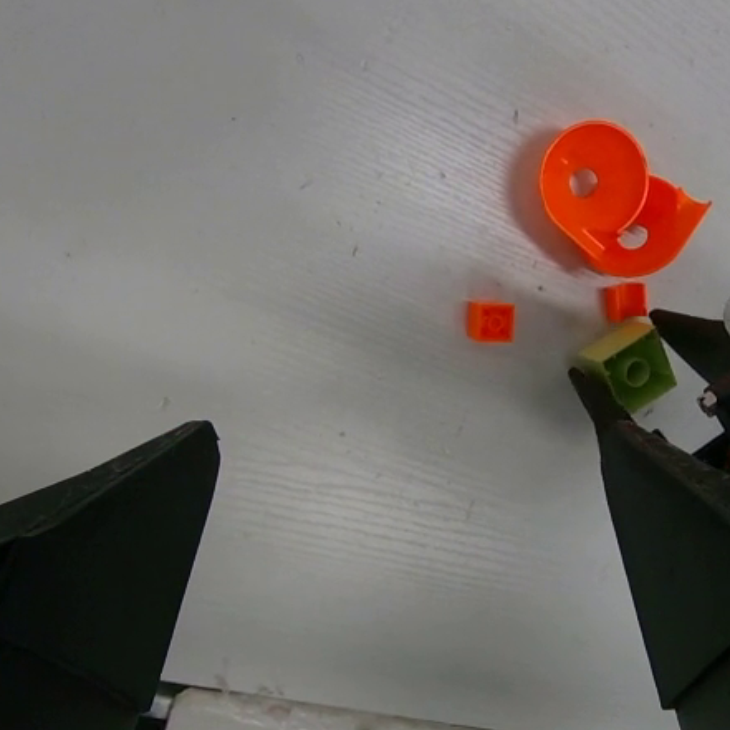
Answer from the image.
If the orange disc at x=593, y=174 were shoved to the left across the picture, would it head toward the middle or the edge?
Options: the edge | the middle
the middle
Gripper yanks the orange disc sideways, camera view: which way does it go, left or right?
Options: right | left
left
